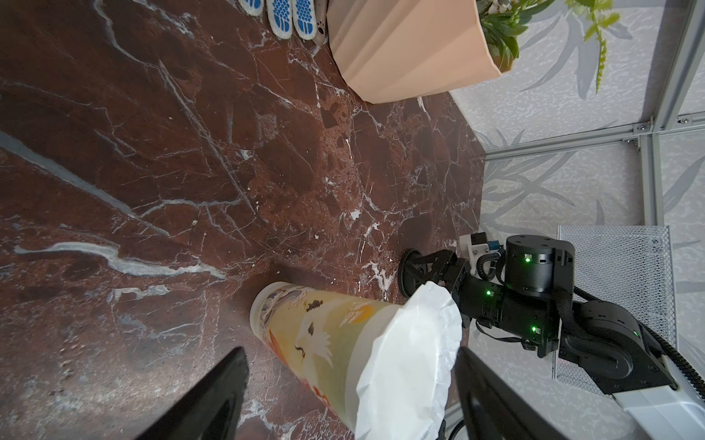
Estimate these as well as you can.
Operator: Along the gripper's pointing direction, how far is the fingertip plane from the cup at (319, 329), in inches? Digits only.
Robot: 2.4
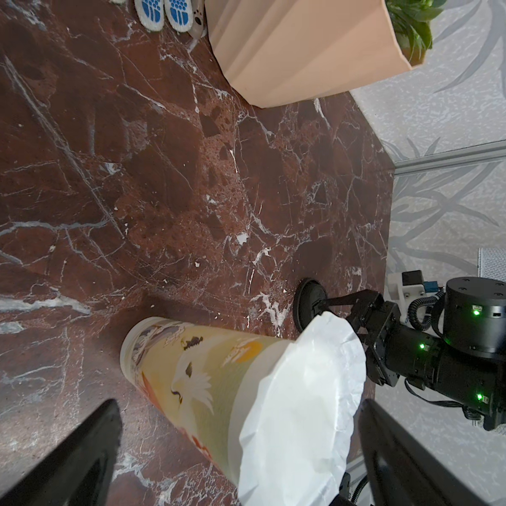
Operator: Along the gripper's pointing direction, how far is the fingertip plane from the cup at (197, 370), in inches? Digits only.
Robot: 2.4
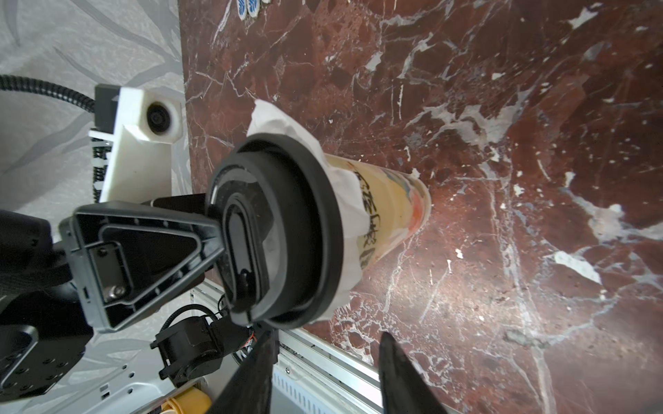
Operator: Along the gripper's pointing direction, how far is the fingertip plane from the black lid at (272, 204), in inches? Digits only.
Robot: 0.7
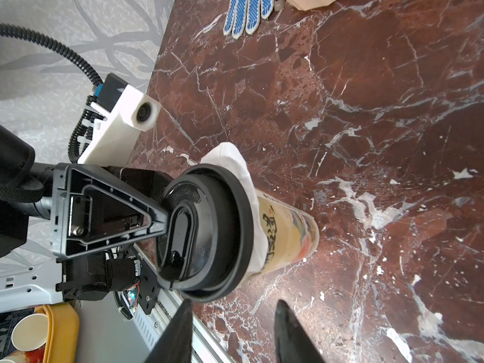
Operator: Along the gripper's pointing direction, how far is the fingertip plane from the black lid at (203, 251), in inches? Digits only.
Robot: 1.5
